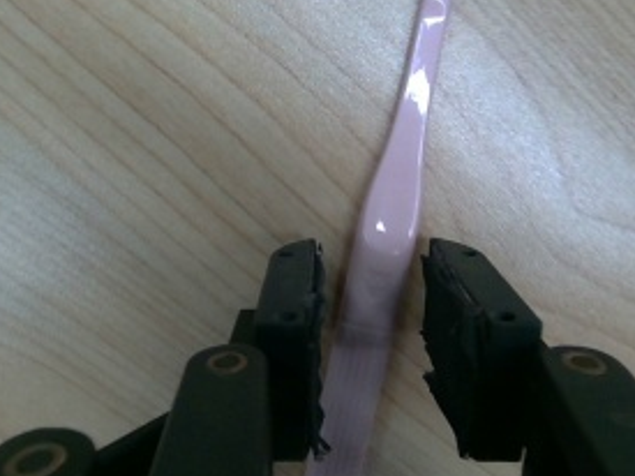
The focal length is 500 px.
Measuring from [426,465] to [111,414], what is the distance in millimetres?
78

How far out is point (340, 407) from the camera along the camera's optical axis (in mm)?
118

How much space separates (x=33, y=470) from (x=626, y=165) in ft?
0.39

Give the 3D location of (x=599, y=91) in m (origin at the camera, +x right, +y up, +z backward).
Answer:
(0.060, 0.031, -0.105)

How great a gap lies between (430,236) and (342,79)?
3.9cm

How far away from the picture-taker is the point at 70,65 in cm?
11.0

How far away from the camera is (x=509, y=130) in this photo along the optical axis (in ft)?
0.35

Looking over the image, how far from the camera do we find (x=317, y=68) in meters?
0.11

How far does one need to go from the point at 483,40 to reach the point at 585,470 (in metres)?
0.09

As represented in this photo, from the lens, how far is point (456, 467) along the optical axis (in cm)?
12.0

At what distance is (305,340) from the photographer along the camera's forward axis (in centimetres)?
7.2

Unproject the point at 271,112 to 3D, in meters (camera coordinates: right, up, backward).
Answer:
(-0.010, 0.027, -0.110)

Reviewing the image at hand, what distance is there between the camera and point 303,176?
0.11 meters

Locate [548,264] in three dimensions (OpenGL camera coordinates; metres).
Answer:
(0.052, -0.006, -0.112)

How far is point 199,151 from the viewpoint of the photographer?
11.2cm

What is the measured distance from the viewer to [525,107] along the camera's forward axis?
0.350 feet

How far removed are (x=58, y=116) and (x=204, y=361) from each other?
7.4 cm

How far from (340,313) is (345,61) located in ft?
0.18
